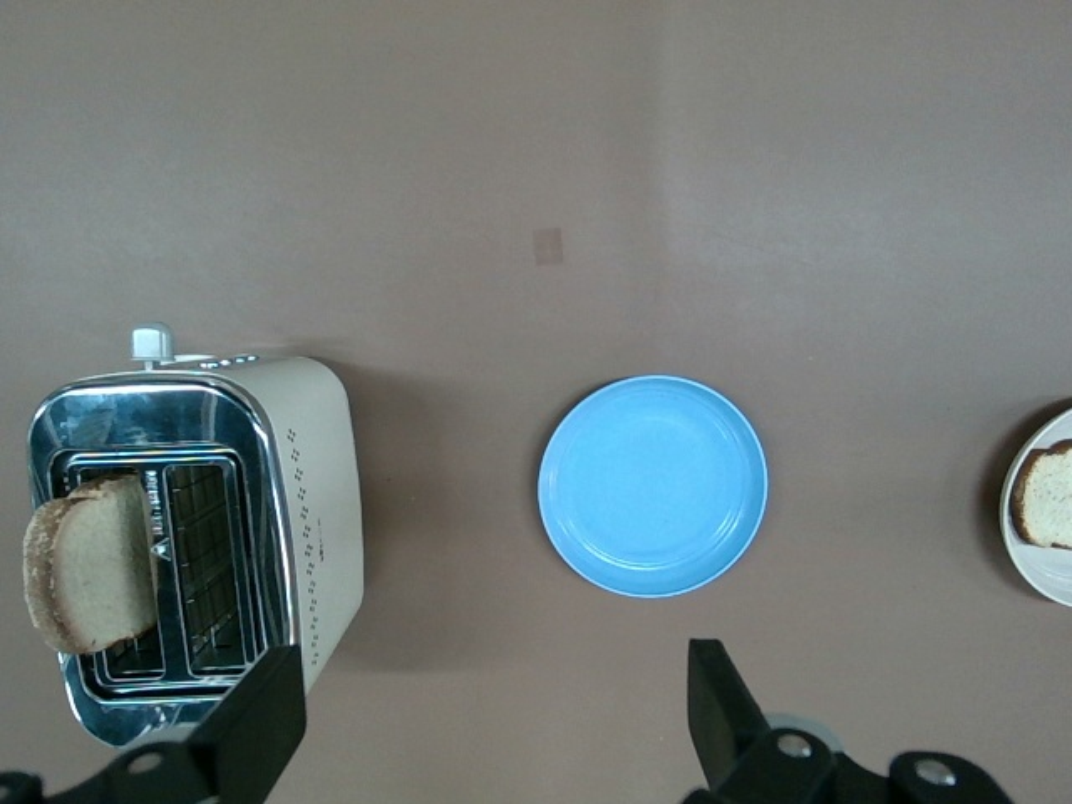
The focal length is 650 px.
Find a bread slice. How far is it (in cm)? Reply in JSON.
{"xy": [84, 561], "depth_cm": 37.1}
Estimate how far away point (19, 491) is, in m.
0.574
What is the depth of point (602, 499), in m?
0.576
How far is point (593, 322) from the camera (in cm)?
55.8
